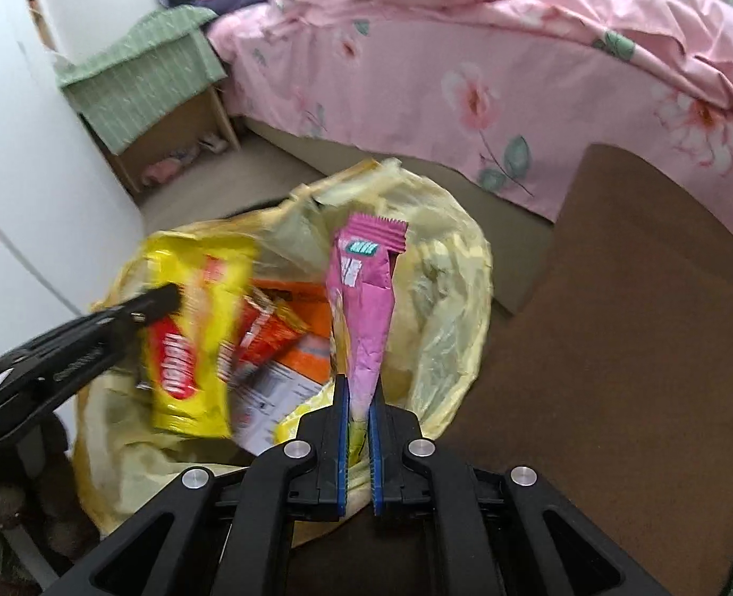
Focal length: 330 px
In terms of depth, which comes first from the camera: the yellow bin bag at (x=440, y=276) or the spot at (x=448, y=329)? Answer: The spot at (x=448, y=329), it seems.
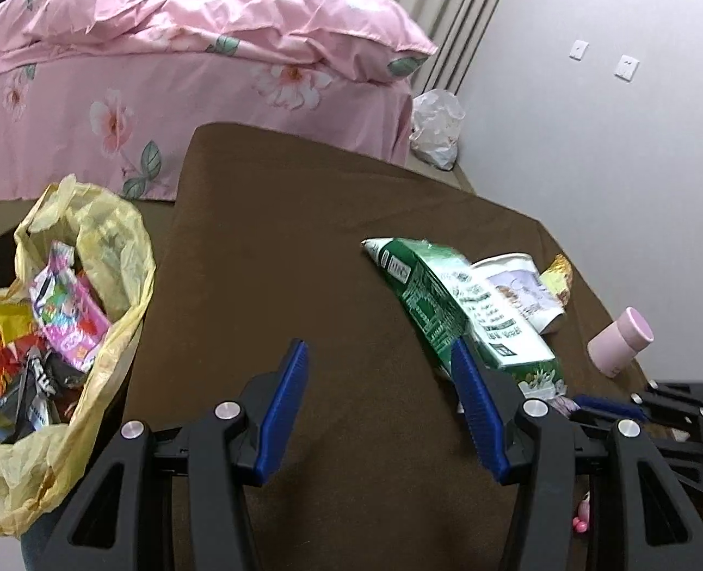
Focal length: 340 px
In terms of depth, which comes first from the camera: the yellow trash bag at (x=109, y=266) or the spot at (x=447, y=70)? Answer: The yellow trash bag at (x=109, y=266), it seems.
